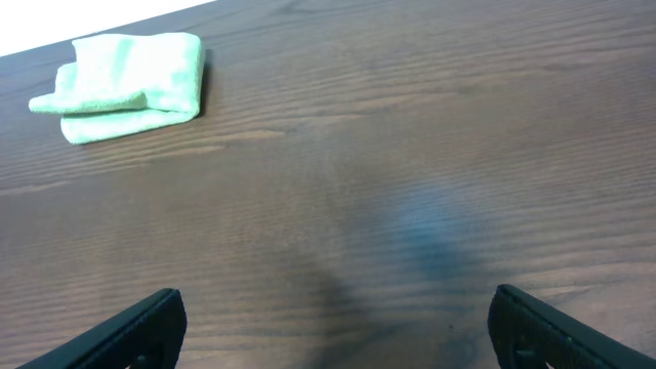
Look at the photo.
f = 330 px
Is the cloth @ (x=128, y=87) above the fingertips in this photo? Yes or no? yes
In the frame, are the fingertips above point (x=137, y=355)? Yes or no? yes
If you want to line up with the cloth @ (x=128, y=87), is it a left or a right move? left
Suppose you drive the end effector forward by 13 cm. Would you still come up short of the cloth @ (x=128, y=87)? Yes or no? yes
